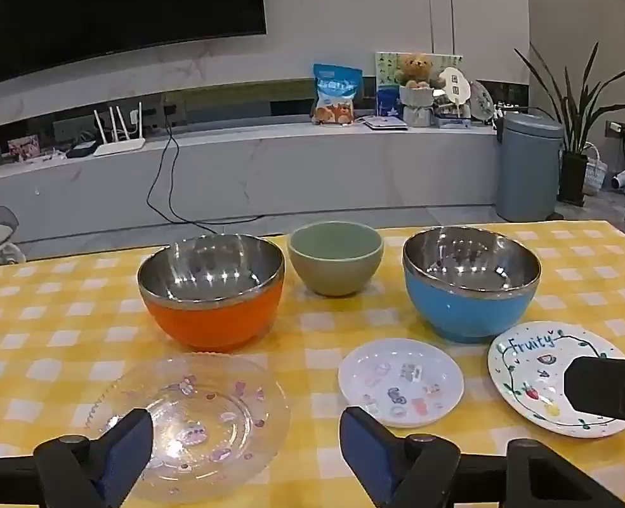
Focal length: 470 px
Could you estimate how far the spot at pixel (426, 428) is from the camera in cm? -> 31 cm
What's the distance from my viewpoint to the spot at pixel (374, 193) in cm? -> 179 cm
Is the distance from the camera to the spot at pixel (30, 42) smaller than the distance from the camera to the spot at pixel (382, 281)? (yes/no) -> no
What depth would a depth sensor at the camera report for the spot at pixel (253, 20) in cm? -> 161 cm
